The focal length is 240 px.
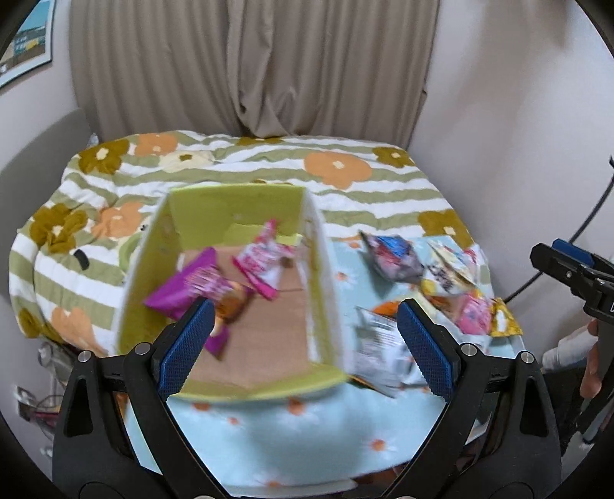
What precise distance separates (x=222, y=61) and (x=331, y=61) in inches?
23.16

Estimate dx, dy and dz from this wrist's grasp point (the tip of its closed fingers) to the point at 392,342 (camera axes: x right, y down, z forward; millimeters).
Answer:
(105, 97, 126)

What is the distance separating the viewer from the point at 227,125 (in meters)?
1.261

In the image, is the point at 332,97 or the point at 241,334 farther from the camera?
the point at 332,97

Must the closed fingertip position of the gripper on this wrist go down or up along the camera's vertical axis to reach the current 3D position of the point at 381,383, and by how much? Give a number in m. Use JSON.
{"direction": "down", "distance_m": 0.159}

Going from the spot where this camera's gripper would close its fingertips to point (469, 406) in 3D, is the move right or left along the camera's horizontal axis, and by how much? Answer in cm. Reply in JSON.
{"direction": "right", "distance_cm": 4.5}

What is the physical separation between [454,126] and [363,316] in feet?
3.830

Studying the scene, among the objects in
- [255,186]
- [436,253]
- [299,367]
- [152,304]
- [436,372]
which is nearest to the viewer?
[436,372]

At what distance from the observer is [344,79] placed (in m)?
1.145

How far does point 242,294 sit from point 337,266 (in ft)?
0.616

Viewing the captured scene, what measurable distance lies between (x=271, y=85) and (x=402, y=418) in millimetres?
1360

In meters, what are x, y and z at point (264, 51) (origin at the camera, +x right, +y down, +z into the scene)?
(-0.196, -0.855, 0.845)

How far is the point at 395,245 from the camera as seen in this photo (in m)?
0.383

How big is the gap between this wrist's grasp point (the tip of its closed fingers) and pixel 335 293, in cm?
13.5

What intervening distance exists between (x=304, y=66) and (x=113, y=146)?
41.89 inches

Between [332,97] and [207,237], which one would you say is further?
[332,97]

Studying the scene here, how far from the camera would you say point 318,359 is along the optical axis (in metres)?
0.297

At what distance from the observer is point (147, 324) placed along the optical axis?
9.75 inches

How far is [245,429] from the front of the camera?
227 millimetres

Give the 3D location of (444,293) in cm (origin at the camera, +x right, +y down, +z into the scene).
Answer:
(20.7, 8.8, 30.5)

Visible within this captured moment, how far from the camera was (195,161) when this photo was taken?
93.4 cm

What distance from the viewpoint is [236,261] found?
0.401 meters

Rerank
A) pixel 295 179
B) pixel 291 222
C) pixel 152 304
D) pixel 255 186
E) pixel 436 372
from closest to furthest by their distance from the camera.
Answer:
pixel 436 372 < pixel 152 304 < pixel 255 186 < pixel 291 222 < pixel 295 179

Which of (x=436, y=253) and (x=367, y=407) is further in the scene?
(x=436, y=253)

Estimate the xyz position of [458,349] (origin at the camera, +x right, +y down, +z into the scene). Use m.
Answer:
(0.056, 0.042, 0.066)

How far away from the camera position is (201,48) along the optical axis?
86.6 cm

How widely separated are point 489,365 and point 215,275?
0.302 meters
